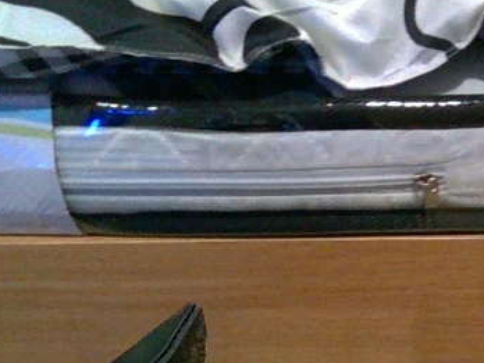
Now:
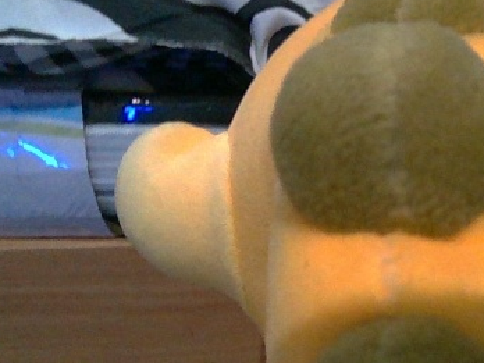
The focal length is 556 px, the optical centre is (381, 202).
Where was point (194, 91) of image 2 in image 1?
[158, 96]
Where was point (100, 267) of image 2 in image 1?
[69, 264]
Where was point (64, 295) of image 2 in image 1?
[34, 291]
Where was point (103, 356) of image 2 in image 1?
[72, 352]
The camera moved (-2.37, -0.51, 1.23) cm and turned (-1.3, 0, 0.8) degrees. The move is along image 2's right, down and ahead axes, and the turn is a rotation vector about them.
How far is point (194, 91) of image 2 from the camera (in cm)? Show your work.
Same point in image 1: (158, 96)
Lens distortion: small
With the camera's turn undone = (158, 96) rotated by (1.3, 0, -0.8) degrees = (155, 86)
Parallax in x = 155 - 194 = -39 px
Pixels from centre = 155 - 381 = -226 px
Depth = (focal length * move right - pixels from centre * move ahead) / parallax = (556 * (-2.37) - (-226) * 1.23) / (-39) = (-1317.72 - (-277.98)) / (-39) = -1039.74 / (-39) = 26.7 cm
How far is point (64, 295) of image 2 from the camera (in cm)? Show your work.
Same point in image 1: (34, 291)
Lens distortion: small
With the camera's turn undone = (34, 291) rotated by (1.3, 0, -0.8) degrees = (36, 283)
Parallax in x = 36 - 64 = -28 px
Pixels from centre = 36 - 381 = -345 px
Depth = (focal length * move right - pixels from centre * move ahead) / parallax = (556 * (-2.37) - (-345) * 1.23) / (-28) = (-1317.72 - (-424.35)) / (-28) = -893.37 / (-28) = 31.9 cm
